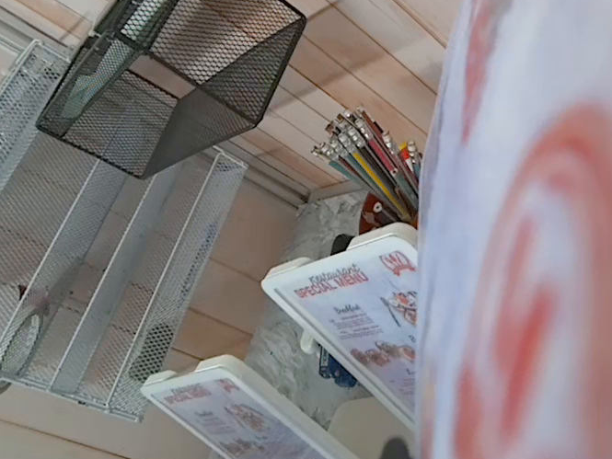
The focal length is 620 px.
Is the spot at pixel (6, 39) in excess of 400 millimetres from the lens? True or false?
True

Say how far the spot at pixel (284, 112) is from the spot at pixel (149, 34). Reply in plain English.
My estimate is 369 millimetres.

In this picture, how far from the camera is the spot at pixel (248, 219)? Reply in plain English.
The depth is 1012 millimetres.

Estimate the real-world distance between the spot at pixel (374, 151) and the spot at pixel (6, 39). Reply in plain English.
Approximately 575 millimetres.

